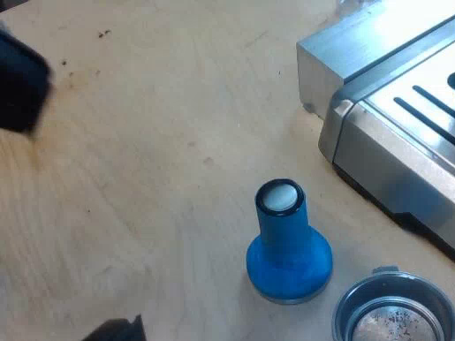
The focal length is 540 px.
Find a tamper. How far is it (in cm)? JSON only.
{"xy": [287, 252], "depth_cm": 28.7}
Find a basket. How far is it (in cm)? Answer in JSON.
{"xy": [395, 337], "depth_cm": 27.7}
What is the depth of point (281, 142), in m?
0.386
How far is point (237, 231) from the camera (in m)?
0.343
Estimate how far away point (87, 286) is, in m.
0.327
